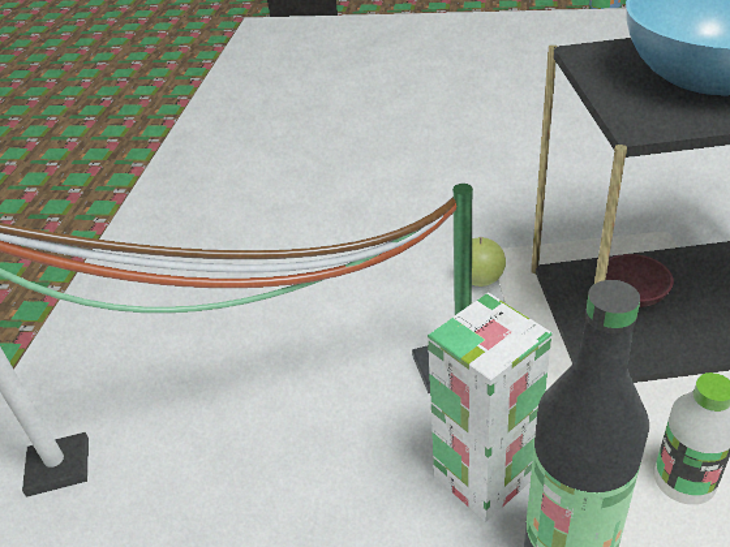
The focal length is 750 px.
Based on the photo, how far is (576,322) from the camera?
0.839 metres

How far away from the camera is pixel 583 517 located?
0.542 meters

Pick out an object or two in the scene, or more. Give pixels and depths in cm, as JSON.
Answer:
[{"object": "box", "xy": [486, 401], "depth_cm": 56.9}, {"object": "bowl", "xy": [713, 21], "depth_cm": 69.5}, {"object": "bottle", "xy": [587, 451], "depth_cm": 49.6}]

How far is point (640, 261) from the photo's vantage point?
0.877 metres

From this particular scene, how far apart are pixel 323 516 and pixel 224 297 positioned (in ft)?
1.125

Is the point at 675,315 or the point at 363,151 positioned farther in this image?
the point at 363,151

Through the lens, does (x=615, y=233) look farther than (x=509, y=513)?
Yes

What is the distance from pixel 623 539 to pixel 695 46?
415 mm

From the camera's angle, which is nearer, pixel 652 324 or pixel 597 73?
pixel 597 73

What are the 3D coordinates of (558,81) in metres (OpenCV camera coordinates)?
(0.335, -0.333, 1.296)

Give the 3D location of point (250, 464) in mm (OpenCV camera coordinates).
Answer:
(-114, 190, 747)

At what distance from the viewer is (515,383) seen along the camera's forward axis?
580 millimetres

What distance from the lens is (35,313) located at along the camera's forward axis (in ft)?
6.771

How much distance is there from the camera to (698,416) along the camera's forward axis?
61.2cm

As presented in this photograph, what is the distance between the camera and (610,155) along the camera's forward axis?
3.636 ft

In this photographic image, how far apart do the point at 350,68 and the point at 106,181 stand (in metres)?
1.428

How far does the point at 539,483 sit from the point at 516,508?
0.141 meters

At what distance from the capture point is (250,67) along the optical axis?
1445 millimetres
